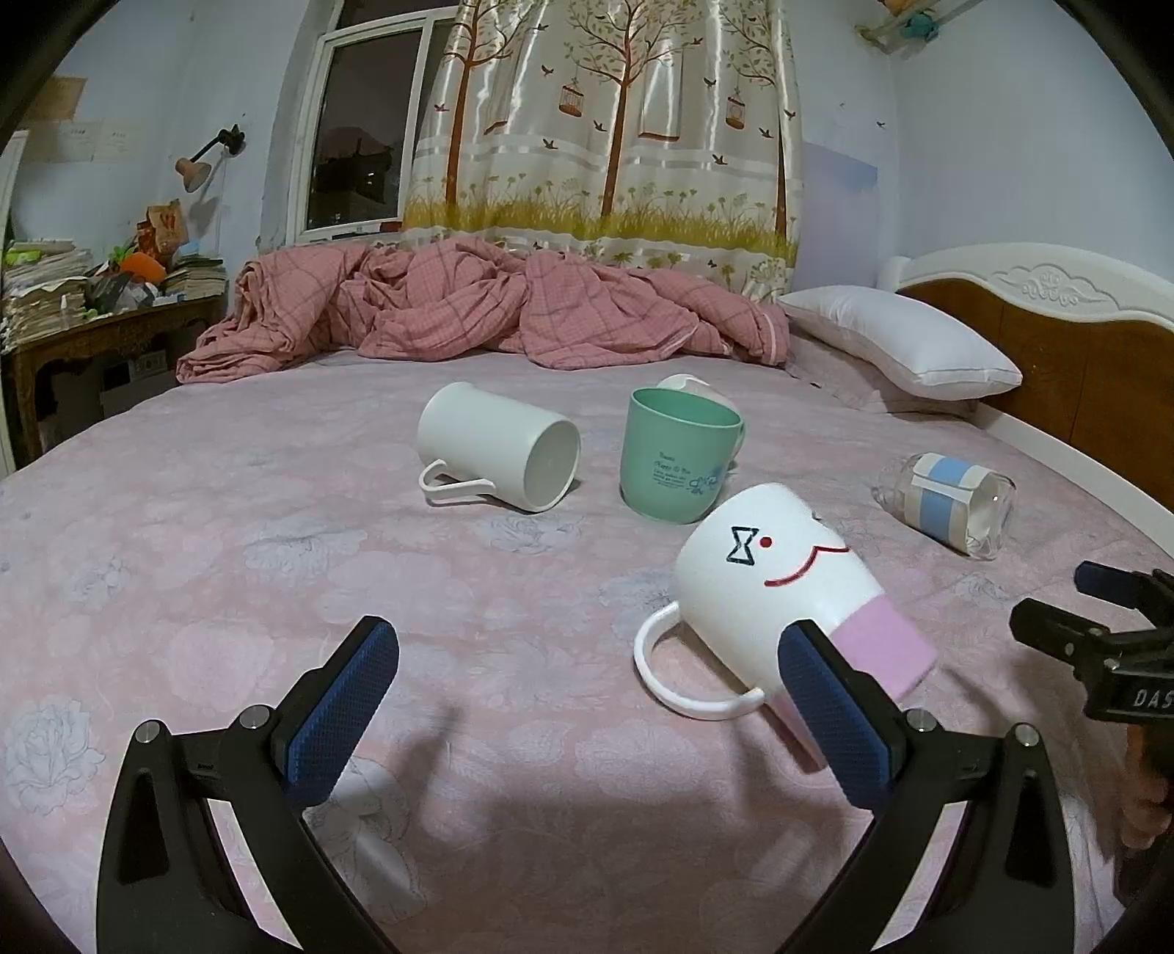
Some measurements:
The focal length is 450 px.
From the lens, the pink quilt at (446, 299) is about 0.885 meters away.
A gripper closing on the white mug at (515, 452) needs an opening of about 0.074 meters.
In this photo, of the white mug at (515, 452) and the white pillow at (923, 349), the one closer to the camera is the white mug.
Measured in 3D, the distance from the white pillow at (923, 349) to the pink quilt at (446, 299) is 0.993 meters.
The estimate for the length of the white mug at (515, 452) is 0.130 meters.
